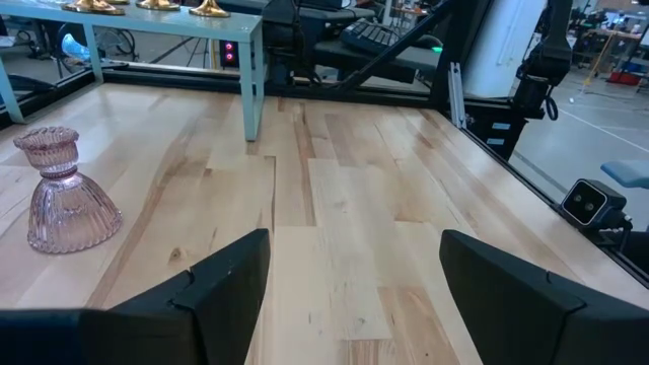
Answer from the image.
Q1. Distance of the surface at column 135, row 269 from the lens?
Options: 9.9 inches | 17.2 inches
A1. 9.9 inches

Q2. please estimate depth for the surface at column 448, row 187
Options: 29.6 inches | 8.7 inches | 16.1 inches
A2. 16.1 inches

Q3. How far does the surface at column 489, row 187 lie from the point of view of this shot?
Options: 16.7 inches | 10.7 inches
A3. 16.7 inches

